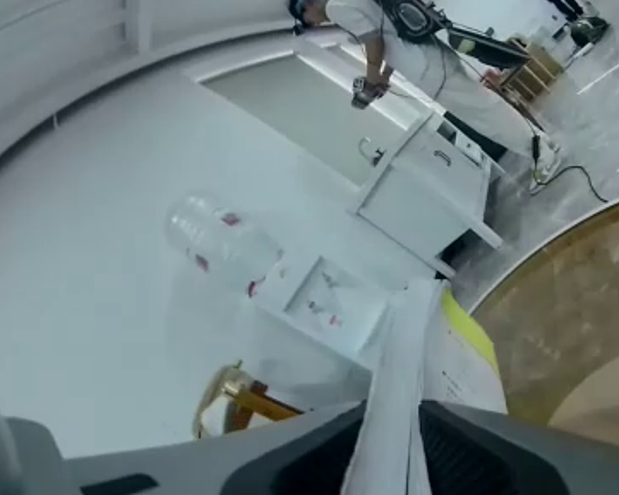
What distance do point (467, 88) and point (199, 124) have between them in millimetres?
1626

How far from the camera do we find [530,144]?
3.491 ft

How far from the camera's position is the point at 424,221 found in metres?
1.358

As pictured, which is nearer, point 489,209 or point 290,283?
point 290,283

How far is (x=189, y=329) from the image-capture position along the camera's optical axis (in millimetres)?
1083

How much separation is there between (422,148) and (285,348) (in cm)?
127.9

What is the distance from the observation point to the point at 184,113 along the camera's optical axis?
1.732 m

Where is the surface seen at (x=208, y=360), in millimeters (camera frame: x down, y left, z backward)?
(446, 435, -1036)

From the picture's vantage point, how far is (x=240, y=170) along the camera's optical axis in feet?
5.189

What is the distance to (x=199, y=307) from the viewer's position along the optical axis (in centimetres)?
114.1

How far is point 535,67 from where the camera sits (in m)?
1.802

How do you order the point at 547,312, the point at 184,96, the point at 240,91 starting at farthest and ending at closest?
the point at 240,91
the point at 184,96
the point at 547,312

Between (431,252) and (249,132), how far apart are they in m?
1.439

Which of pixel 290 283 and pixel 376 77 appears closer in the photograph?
pixel 290 283

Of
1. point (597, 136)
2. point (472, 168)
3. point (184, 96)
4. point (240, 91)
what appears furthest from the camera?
point (240, 91)

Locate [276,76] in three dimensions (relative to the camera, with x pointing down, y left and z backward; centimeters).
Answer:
(-176.7, 42.7, -258.5)

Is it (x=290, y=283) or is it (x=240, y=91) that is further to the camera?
(x=240, y=91)

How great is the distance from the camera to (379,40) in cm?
113.0

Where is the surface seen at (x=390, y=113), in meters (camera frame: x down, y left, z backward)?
(-1.593, -0.850, -2.797)

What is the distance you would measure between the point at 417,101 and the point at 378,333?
139.52 inches

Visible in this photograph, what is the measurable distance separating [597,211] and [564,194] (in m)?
1.044

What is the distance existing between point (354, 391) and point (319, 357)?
22.5 centimetres

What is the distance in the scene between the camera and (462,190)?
4.101 ft
